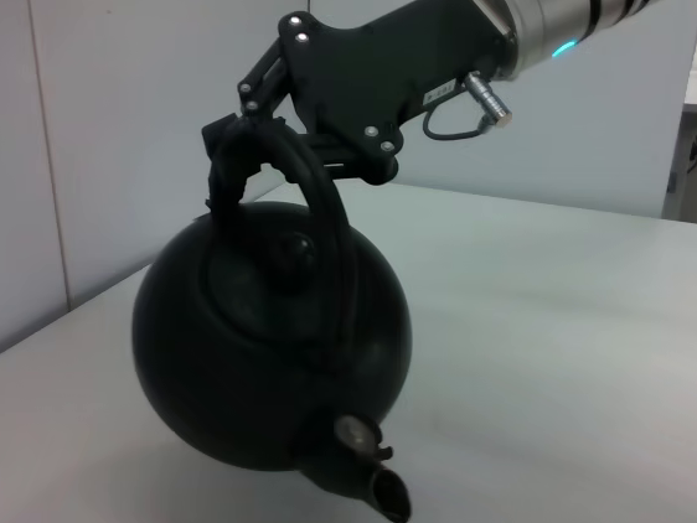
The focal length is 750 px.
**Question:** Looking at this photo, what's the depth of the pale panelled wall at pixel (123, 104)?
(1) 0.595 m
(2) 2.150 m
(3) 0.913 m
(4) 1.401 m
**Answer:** 1

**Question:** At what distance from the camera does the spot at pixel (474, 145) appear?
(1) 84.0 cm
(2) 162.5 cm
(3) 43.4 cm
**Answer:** 1

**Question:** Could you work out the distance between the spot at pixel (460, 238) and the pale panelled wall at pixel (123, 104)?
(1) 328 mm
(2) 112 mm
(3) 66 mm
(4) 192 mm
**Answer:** 1

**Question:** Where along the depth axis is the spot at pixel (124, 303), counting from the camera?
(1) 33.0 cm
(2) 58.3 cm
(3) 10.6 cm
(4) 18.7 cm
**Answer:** 2

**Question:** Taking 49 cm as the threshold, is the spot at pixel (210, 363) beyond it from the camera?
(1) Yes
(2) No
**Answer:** 2

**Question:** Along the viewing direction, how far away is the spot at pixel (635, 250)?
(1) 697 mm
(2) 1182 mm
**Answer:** 1

